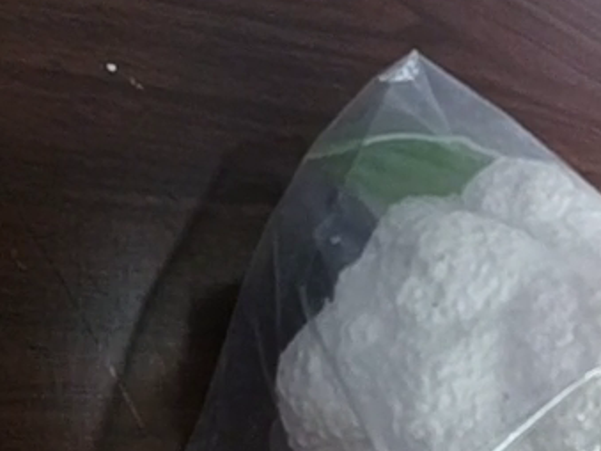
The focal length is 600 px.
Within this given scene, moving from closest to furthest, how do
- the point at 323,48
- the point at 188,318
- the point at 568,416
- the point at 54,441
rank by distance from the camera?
the point at 568,416
the point at 54,441
the point at 188,318
the point at 323,48

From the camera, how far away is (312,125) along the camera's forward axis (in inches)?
8.08

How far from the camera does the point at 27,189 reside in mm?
154

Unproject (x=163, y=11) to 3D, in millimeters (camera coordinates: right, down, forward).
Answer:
(-47, -71, 189)

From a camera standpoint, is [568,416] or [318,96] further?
[318,96]

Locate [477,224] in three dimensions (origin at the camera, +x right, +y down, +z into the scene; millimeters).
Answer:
(31, 0, 103)

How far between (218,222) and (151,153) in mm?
29

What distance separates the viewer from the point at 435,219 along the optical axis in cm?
10.5

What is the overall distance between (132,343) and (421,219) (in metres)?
0.092

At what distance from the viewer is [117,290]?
0.524ft

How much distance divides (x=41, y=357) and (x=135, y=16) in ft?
0.357

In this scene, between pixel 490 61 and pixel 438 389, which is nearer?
pixel 438 389

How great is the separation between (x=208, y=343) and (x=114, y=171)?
0.184 ft

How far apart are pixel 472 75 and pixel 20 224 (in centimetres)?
19.6

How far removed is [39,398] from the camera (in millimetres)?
142

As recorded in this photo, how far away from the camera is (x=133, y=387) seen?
0.506 ft

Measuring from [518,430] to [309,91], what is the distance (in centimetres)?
15.0

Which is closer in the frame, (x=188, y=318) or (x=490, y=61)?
(x=188, y=318)

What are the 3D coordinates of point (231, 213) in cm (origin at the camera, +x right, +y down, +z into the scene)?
(-2.1, -0.3, 18.2)

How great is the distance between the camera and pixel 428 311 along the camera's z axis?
94 mm

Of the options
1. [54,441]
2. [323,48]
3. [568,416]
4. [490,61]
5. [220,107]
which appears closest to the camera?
[568,416]

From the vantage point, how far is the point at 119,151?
0.557 feet

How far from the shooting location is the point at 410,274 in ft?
0.325
